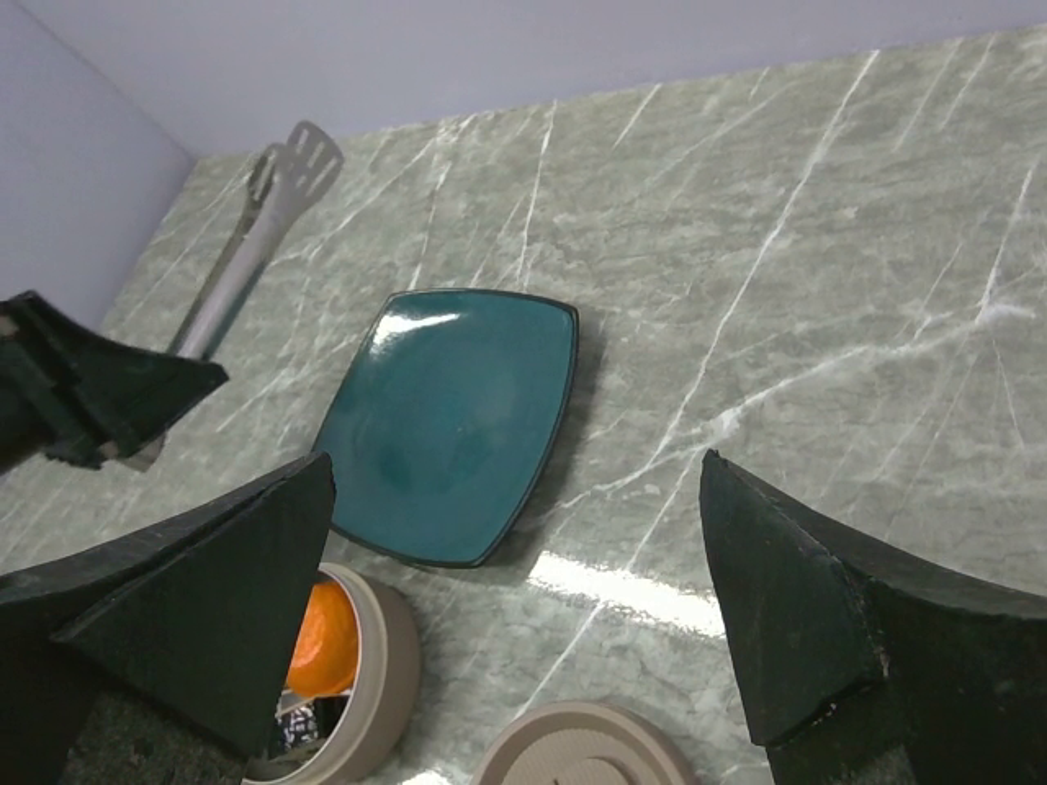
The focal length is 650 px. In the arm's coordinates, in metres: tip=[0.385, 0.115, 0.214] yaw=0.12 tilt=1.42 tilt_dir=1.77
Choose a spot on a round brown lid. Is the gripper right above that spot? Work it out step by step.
Round brown lid: pixel (573, 743)
Spot straight below the gripper: (722, 621)
Offset right in the picture ~ -0.074 m
Offset up in the picture ~ -0.051 m
Picture right, in the arm's axes = (cos(yaw), sin(yaw)) = (cos(0.12), sin(0.12)) = (0.993, 0.120)
Picture up, in the arm's axes = (-sin(yaw), cos(yaw)) = (-0.120, 0.993)
Move = offset right * picture right + offset up * picture up = -0.074 * (0.993, 0.120) + (-0.051) * (-0.120, 0.993) = (-0.067, -0.060) m
Goal = tip + move = (0.385, 0.115) + (-0.067, -0.060) = (0.318, 0.055) m
Distance to move = sqrt((-0.067)**2 + (-0.060)**2) = 0.090 m
Lined up (within 0.02 m)? 0.090 >= 0.02, so no
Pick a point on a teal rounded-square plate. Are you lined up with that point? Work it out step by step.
Teal rounded-square plate: pixel (442, 424)
Spot straight below the gripper: (722, 621)
Offset right in the picture ~ -0.161 m
Offset up in the picture ~ 0.134 m
Picture right, in the arm's axes = (cos(yaw), sin(yaw)) = (cos(0.12), sin(0.12)) = (0.993, 0.120)
Picture up, in the arm's axes = (-sin(yaw), cos(yaw)) = (-0.120, 0.993)
Move = offset right * picture right + offset up * picture up = -0.161 * (0.993, 0.120) + 0.134 * (-0.120, 0.993) = (-0.176, 0.114) m
Goal = tip + move = (0.385, 0.115) + (-0.176, 0.114) = (0.209, 0.229) m
Distance to move = sqrt((-0.176)**2 + 0.114**2) = 0.210 m
Lined up (within 0.02 m)? 0.210 >= 0.02, so no
